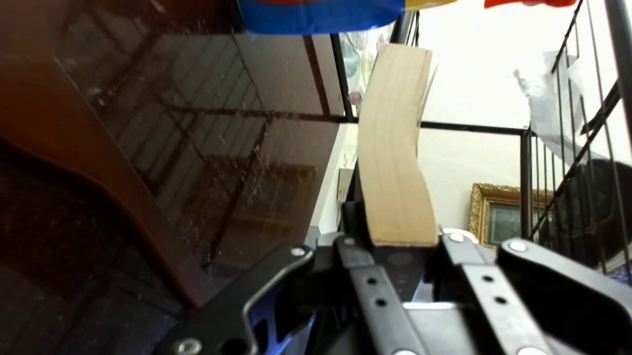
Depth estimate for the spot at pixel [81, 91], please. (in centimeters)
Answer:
About 19.7 centimeters.
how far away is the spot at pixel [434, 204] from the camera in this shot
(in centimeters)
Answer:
The depth is 132.4 centimeters.
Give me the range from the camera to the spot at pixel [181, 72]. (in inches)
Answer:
10.6 inches from the camera.
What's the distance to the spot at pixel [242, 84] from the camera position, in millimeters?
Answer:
Roughly 350 millimeters.
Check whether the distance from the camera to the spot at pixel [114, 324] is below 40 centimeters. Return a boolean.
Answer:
True
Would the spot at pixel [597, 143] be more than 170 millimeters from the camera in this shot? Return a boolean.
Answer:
True
